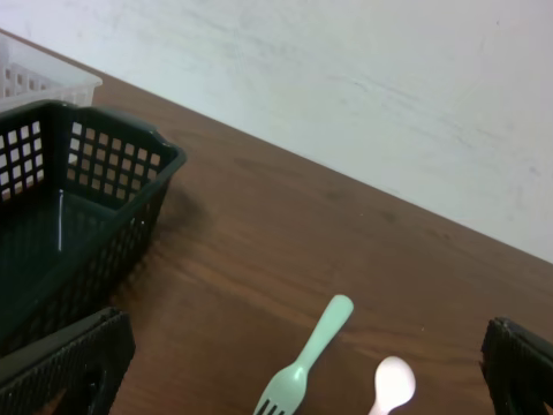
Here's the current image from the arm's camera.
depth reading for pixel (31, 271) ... 11.4 inches.
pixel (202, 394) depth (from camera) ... 9.9 inches.
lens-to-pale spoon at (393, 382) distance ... 11.9 inches.
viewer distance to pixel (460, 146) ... 21.8 inches.
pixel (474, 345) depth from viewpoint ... 14.6 inches.
